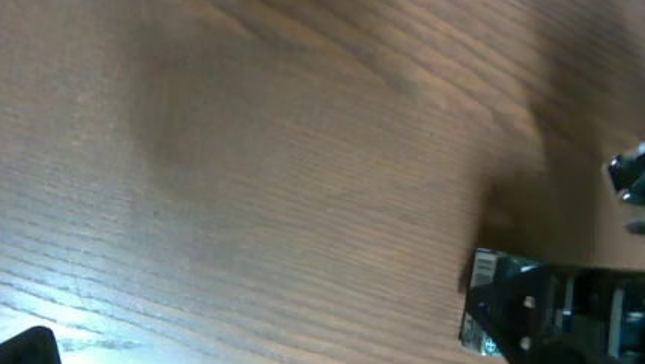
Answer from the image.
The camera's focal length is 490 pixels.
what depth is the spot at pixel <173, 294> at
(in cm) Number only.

26.0

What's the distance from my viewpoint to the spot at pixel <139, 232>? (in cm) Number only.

25.3

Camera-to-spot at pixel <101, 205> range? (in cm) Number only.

24.6

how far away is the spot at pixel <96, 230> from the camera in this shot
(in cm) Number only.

24.6

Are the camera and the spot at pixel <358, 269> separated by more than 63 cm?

no

